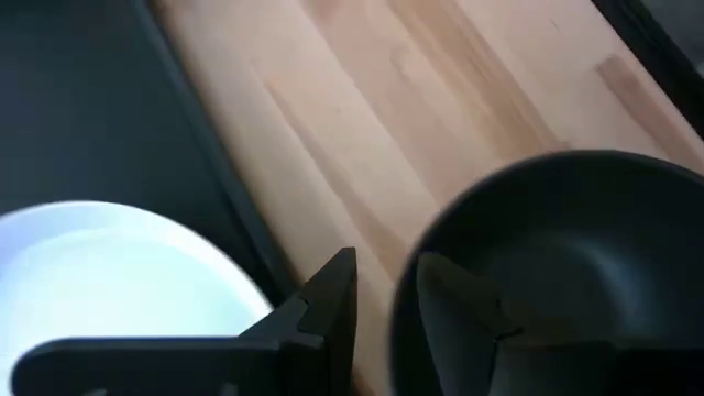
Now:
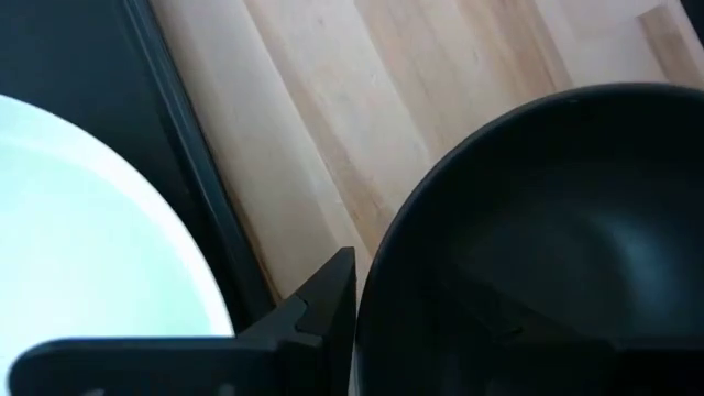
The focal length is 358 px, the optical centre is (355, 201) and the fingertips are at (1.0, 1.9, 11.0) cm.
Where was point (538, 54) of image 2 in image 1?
[516, 111]
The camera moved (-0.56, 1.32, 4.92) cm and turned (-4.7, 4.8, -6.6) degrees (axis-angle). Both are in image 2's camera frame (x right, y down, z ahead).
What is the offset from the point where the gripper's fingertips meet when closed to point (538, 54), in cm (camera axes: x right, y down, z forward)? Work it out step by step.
Match in image 1: (516, 111)
Lens distortion: small
Without the rotation = (516, 111) rotated by (4.7, -4.8, 6.6) degrees = (495, 100)
Disparity in y = 100 - 54 = 46 px
Pixels from centre = 100 - 201 = -101 px
Depth = (focal length * move down - pixels from centre * move ahead) / disparity = (358 * 1.32 - (-101) * 4.92) / 46 = (472.56 - (-496.92)) / 46 = 969.48 / 46 = 21.1 cm
Right of the camera ~ 10.9 cm
Down from the camera ~ -8.8 cm
From the fingertips = (right, down, depth) - fingertips = (10.9, -8.8, 21.1) - (1.0, 1.9, 11.0) = (9.9, -10.7, 10.1) cm
Between the fingers? no
